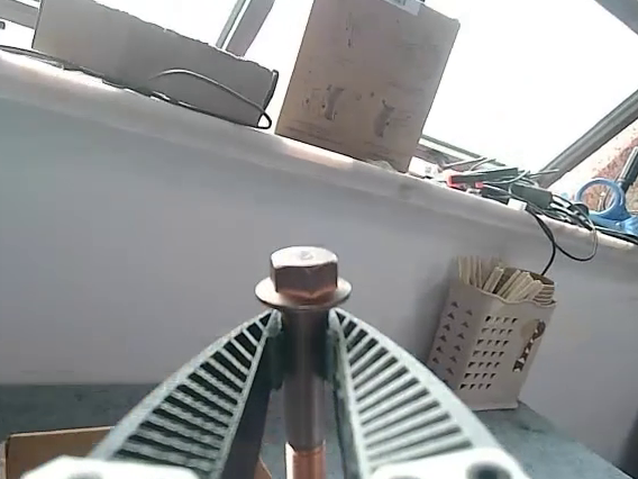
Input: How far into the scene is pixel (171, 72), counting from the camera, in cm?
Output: Approx. 39.3 centimetres.
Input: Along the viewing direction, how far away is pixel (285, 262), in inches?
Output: Approx. 4.8 inches.
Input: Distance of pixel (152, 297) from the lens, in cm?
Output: Approx. 46.5 centimetres.
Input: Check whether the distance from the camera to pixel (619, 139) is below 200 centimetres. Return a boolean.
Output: True
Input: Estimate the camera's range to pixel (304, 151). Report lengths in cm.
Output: Approx. 46.8 centimetres.
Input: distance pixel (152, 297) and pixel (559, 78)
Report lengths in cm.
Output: Approx. 100.8 centimetres.
